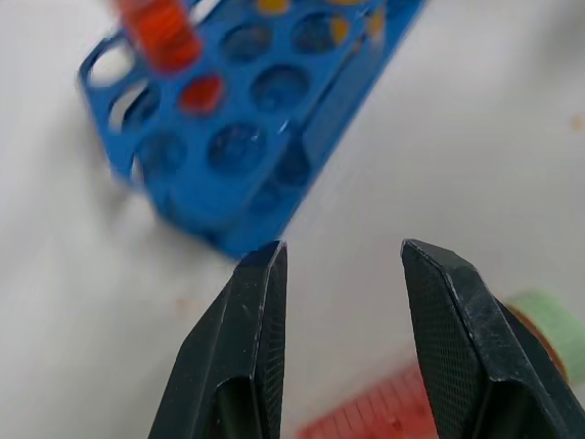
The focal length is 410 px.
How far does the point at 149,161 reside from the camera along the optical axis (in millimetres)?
192

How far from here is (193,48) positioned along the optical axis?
206 millimetres

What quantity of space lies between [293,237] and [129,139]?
0.092 m

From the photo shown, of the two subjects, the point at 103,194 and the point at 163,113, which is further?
the point at 103,194

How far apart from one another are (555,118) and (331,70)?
0.112 metres

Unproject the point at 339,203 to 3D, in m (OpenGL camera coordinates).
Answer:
(0.024, 0.008, -0.205)

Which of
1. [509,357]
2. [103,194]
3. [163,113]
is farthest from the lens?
[103,194]

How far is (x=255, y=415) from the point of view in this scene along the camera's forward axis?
0.064 metres

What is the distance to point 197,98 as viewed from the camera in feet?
0.643

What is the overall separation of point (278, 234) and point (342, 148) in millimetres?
58

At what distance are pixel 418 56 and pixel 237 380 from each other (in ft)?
0.724

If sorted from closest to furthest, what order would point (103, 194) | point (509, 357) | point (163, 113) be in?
point (509, 357) → point (163, 113) → point (103, 194)

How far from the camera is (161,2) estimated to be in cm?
18.3

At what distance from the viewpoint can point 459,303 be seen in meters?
0.069

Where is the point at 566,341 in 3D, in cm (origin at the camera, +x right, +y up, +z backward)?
(10.5, -4.7, -15.1)

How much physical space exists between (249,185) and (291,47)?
7.5 centimetres

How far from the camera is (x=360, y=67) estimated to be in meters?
0.217

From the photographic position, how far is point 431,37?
0.233 meters

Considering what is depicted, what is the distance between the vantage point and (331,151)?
0.218 meters

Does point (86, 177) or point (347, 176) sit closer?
point (347, 176)

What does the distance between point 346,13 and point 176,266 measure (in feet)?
0.499

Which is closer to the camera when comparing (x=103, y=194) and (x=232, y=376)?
(x=232, y=376)

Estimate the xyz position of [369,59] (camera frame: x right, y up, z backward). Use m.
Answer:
(0.043, 0.088, -0.222)
